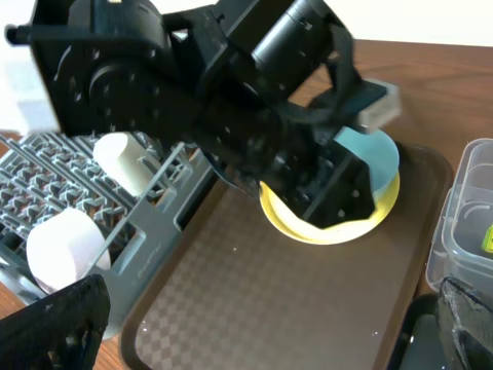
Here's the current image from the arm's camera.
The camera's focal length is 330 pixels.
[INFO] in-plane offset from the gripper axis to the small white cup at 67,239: left by 24.3 centimetres; down by 15.5 centimetres
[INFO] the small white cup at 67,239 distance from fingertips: 38.8 centimetres
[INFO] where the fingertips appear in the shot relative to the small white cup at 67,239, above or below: below
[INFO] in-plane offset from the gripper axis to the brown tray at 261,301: left by 1.0 centimetres; down by 22.1 centimetres
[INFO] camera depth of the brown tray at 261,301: 39.6 centimetres
